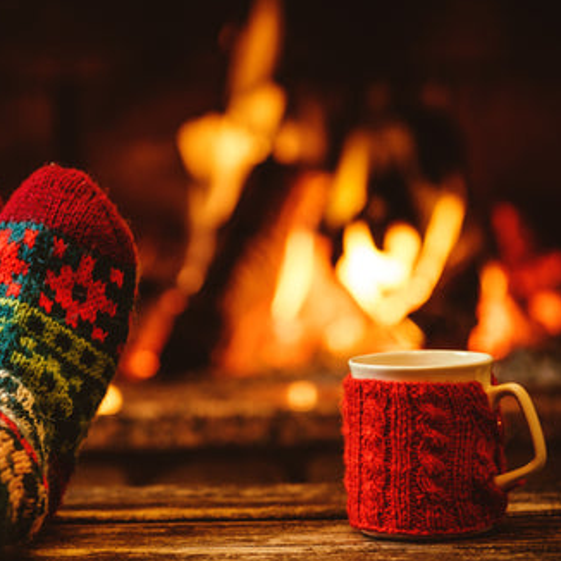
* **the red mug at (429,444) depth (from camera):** 0.667 m
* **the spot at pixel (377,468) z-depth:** 0.681 m
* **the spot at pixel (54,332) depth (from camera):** 0.804 m
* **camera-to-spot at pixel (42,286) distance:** 0.819 m
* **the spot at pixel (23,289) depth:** 0.812 m
